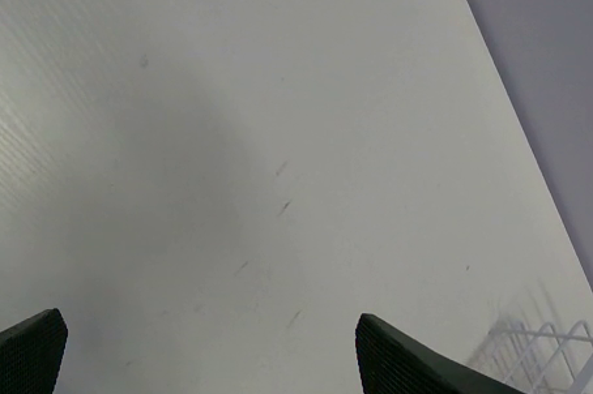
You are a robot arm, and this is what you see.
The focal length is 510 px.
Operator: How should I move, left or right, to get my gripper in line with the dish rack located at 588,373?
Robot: Right
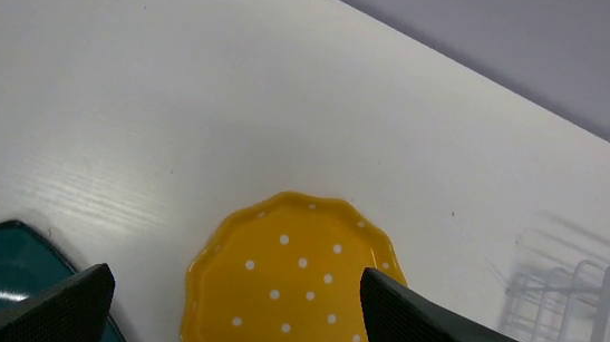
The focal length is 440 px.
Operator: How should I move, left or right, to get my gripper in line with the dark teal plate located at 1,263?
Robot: Left
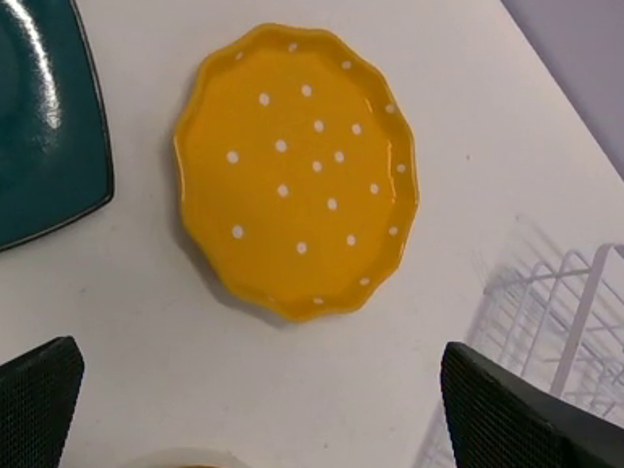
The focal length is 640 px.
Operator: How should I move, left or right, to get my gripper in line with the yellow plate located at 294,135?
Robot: Right
